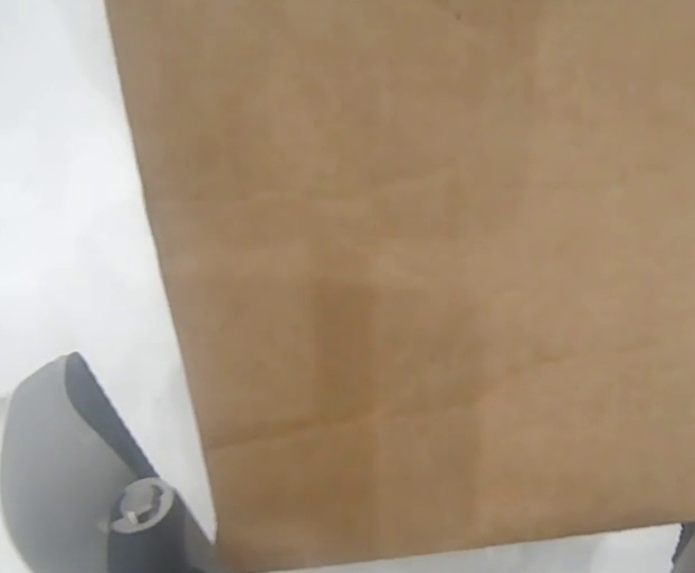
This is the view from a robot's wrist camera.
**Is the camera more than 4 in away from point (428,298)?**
No

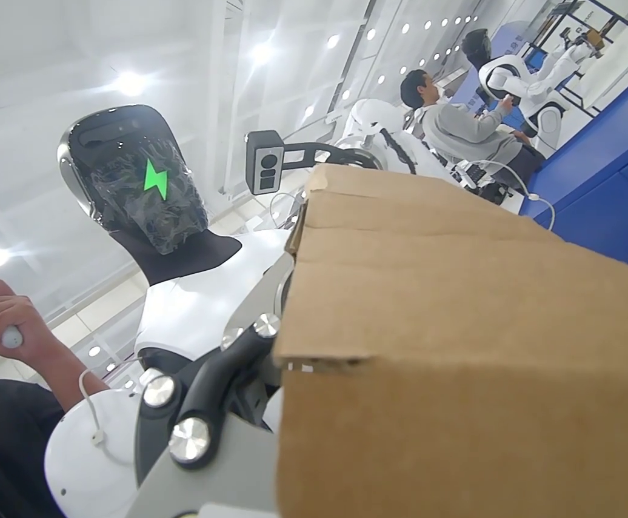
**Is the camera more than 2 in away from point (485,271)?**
Yes

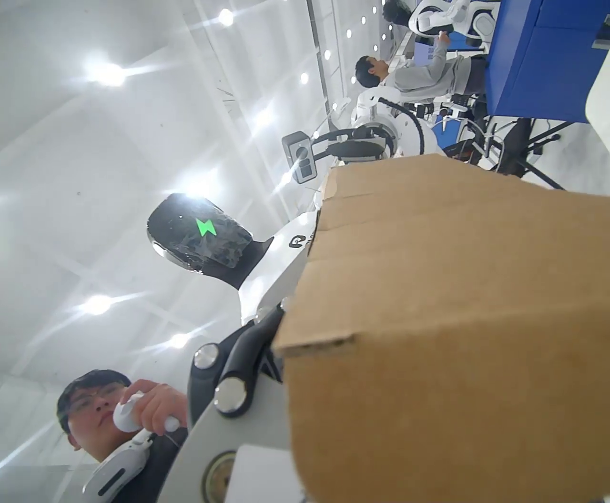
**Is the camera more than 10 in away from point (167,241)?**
Yes

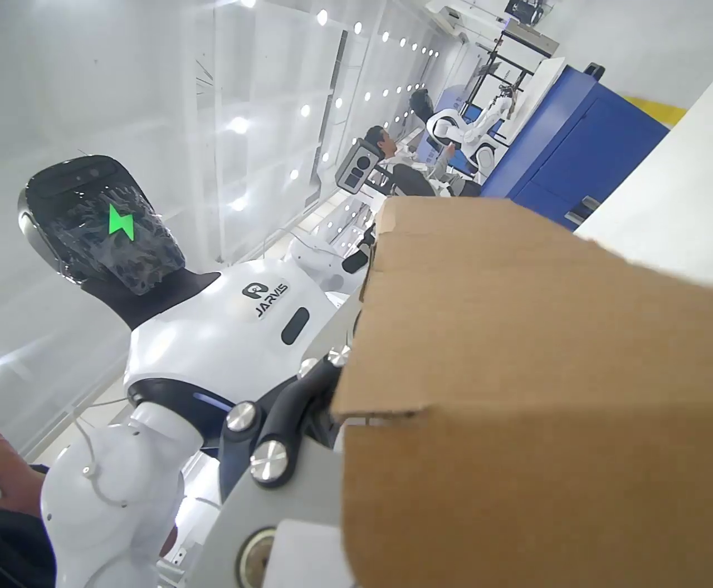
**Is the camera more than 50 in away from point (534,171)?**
No

